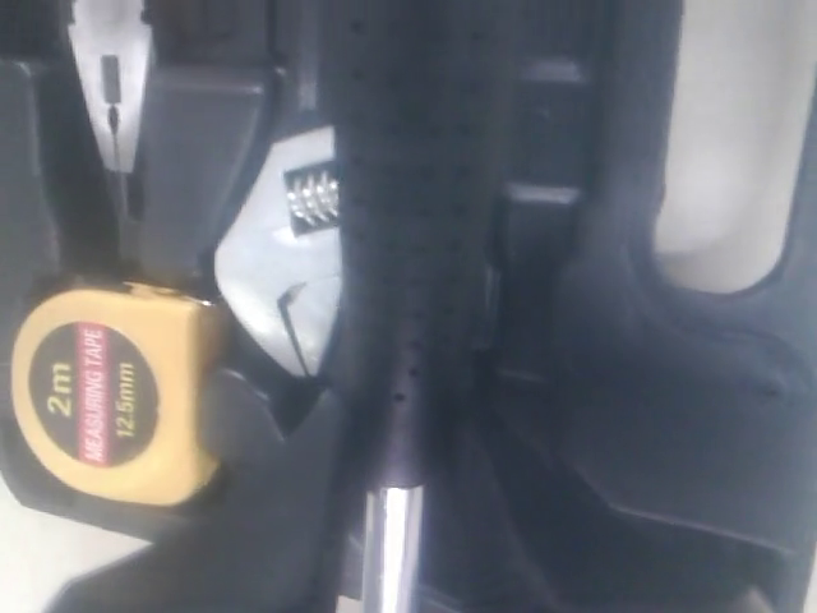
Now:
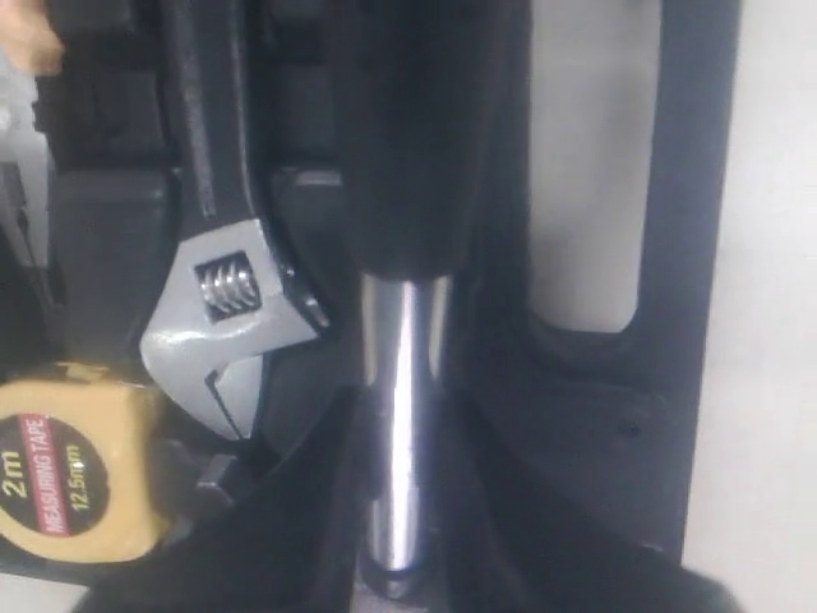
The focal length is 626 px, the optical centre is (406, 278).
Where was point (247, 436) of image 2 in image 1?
[313, 372]
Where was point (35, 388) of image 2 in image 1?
[99, 296]
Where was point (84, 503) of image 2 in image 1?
[129, 430]
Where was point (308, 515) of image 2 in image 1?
on the gripper
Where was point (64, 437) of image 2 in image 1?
[120, 352]
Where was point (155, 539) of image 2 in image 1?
[197, 483]
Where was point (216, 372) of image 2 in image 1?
[290, 293]
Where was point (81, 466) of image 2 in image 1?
[132, 387]
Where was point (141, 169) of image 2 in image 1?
[243, 65]
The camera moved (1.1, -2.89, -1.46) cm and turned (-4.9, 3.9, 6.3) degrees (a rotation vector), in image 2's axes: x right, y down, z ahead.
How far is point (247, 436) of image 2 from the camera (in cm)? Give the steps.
In image 1: (313, 372)
Lens distortion: small
With the camera's turn undone = (313, 372) rotated by (4.9, -3.9, -6.3) degrees = (278, 331)
Shift in y = 331 - 436 = -105 px
Pixels from centre = 331 - 278 = 53 px
Depth = (focal length * move down - pixels from centre * move ahead) / shift = (626 * (-2.89) - 53 * (-1.46)) / (-105) = (-1809.14 - (-77.38)) / (-105) = -1731.76 / (-105) = 16.5 cm
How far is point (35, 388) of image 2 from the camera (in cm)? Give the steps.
In image 1: (99, 296)
Lens distortion: small
With the camera's turn undone = (99, 296) rotated by (4.9, -3.9, -6.3) degrees = (46, 279)
Shift in y = 279 - 388 = -109 px
Pixels from centre = 279 - 278 = 1 px
Depth = (focal length * move down - pixels from centre * move ahead) / shift = (626 * (-2.89) - 1 * (-1.46)) / (-109) = (-1809.14 - (-1.46)) / (-109) = -1807.68 / (-109) = 16.6 cm
